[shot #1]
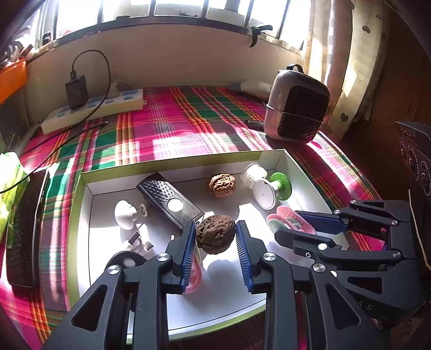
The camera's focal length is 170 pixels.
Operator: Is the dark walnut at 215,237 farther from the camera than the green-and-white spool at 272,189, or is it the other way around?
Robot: the green-and-white spool
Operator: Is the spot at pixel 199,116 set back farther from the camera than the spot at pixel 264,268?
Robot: yes
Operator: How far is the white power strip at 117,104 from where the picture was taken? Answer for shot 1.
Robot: 0.259 m
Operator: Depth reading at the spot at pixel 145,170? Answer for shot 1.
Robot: 0.153 m
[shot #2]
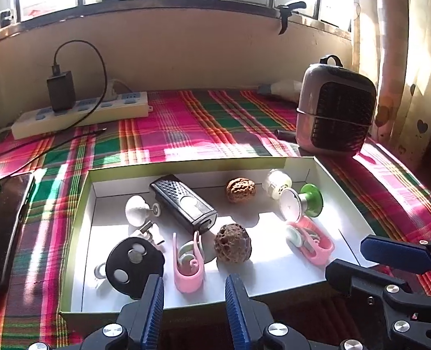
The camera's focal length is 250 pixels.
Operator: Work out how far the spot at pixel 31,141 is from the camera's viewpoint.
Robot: 0.342 m
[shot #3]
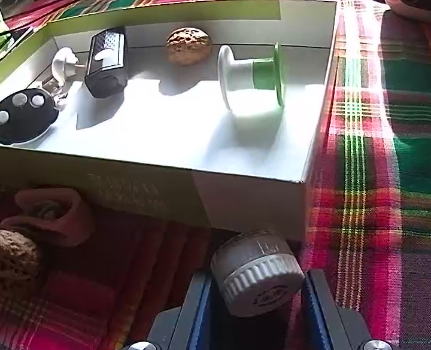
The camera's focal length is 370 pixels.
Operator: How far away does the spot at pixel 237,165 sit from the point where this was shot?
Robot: 0.170 m
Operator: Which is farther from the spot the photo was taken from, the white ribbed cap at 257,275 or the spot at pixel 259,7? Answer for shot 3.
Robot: the spot at pixel 259,7
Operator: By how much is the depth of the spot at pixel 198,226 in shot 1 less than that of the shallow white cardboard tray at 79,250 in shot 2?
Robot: 0.049 m
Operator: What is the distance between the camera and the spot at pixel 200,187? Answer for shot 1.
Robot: 0.181 m
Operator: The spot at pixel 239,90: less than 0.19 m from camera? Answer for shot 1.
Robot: no
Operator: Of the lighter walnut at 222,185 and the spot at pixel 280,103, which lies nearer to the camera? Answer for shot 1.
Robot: the lighter walnut at 222,185
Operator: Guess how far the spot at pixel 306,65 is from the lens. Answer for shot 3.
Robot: 0.212 m
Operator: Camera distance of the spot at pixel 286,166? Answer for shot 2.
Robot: 0.273 m
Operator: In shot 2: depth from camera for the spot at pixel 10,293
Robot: 0.139 m
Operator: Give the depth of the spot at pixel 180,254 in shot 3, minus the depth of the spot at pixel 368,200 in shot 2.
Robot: -0.138 m
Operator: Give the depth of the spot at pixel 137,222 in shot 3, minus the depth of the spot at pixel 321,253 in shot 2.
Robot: -0.029 m
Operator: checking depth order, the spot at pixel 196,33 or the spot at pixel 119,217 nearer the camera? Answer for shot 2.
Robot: the spot at pixel 119,217
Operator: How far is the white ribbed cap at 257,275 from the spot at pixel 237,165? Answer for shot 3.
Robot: 0.074 m
